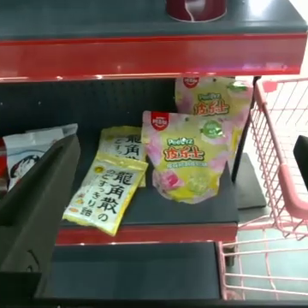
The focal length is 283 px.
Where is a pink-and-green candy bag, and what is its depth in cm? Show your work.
Pixel: (186, 154)
Edges: (147, 155), (226, 161)
Size in pixels = √((226 − 147)² + (161 − 155)²) = 79 px
Actual size ≈ 15.7 cm
Distance = focal length × actual size ÷ size in pixels = 283 × 15.7 ÷ 79 = 56.2 cm
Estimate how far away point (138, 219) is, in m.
0.61
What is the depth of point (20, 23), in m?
0.29
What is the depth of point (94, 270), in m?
0.93
